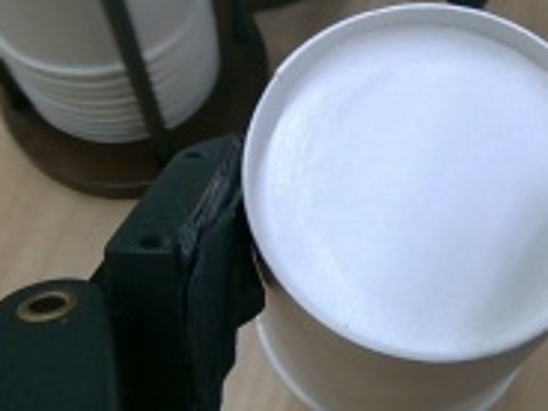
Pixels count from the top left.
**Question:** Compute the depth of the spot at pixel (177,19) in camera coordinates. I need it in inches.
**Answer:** 8.7 in

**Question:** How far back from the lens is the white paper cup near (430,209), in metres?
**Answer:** 0.086 m

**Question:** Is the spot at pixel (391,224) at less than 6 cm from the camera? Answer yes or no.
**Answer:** No

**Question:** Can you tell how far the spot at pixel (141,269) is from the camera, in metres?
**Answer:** 0.074 m

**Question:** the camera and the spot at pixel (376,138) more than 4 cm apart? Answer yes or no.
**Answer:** Yes

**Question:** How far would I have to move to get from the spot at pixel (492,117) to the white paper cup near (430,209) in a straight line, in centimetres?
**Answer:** 1.7 cm

